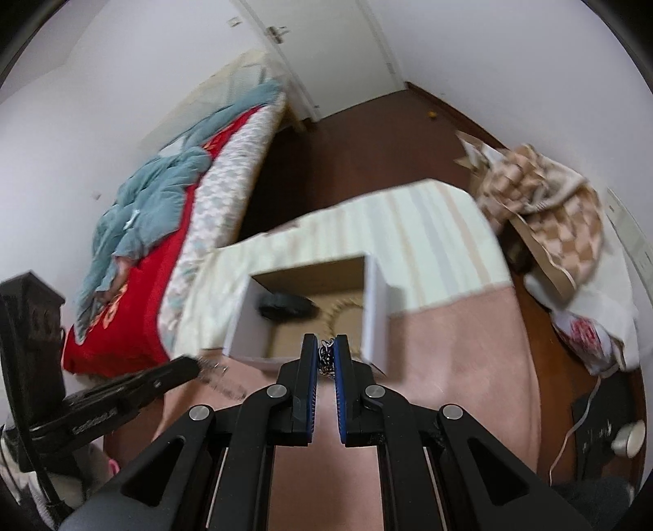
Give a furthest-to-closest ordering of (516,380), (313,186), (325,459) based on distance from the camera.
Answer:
(313,186)
(325,459)
(516,380)

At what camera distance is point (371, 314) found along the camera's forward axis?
0.747ft

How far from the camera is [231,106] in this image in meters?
1.503

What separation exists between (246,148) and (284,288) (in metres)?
0.873

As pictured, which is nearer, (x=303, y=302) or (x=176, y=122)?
(x=303, y=302)

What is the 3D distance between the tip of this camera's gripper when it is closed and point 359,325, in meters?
0.178

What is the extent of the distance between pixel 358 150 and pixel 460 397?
1491 millimetres

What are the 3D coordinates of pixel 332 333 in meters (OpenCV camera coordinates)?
(0.009, 0.070, 0.312)

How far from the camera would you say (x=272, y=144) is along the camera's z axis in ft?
6.873

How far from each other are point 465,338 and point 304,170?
4.988 feet

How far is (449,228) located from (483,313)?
13.0cm

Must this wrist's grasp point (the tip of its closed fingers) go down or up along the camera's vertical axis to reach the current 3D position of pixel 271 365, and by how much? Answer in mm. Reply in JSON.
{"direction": "down", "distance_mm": 64}

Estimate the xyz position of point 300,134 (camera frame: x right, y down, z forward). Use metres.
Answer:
(-0.209, -1.246, 1.944)

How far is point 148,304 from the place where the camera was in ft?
1.582

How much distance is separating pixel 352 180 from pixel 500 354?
1.196 m

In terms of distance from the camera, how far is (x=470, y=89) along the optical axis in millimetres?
812

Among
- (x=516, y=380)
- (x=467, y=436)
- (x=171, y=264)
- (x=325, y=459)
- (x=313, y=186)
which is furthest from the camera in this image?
(x=313, y=186)

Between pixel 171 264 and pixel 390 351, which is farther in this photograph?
pixel 171 264

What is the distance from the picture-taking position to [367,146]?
1.375m

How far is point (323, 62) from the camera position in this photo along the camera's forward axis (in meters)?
1.514

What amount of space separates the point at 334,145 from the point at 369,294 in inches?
63.46

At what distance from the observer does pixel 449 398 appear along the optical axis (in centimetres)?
21.1

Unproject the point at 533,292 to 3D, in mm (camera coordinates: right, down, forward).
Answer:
(591, 41, 531)

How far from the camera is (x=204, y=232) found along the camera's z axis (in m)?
0.629

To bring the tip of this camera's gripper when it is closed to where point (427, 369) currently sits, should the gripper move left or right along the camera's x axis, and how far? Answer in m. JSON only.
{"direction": "right", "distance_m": 0.108}

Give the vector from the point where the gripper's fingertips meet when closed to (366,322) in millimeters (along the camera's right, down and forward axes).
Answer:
(37, 4, 95)

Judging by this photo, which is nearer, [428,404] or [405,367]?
[428,404]
